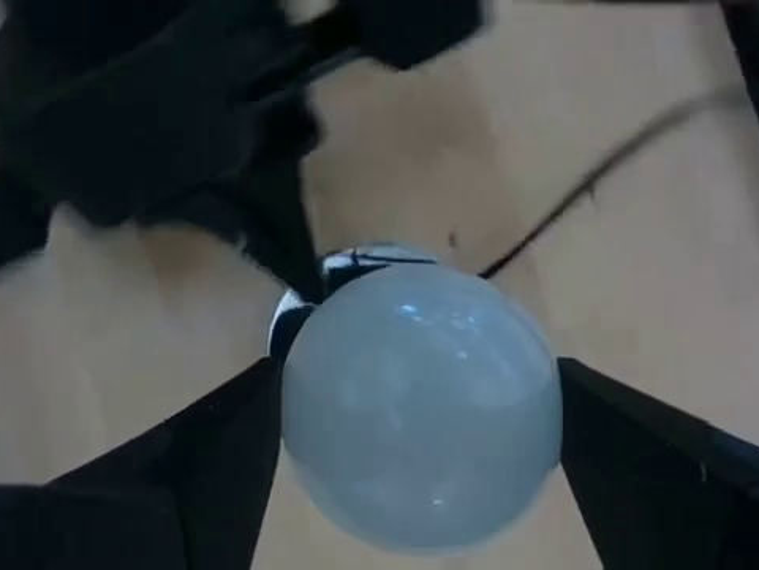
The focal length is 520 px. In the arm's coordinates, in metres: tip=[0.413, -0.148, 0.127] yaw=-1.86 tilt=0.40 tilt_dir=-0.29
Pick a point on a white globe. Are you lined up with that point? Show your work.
White globe: at (419, 402)
Spot straight below the gripper: (414, 375)
Gap right in the picture ~ 0.000 m
Gap up in the picture ~ -0.004 m
Picture right, in the arm's axes = (cos(yaw), sin(yaw)) = (cos(-1.86), sin(-1.86)) = (-0.285, -0.958)
Picture up, in the arm's axes = (-sin(yaw), cos(yaw)) = (0.958, -0.285)
Move = gap right * picture right + gap up * picture up = 0.000 * (-0.285, -0.958) + (-0.004) * (0.958, -0.285) = (-0.004, 0.001) m
New position = tip + move = (0.413, -0.148) + (-0.004, 0.001) = (0.409, -0.147) m
Distance to move = sqrt((-0.004)**2 + 0.001**2) = 0.004 m
Lined up (within 0.02 m)? 0.004 < 0.02, so yes
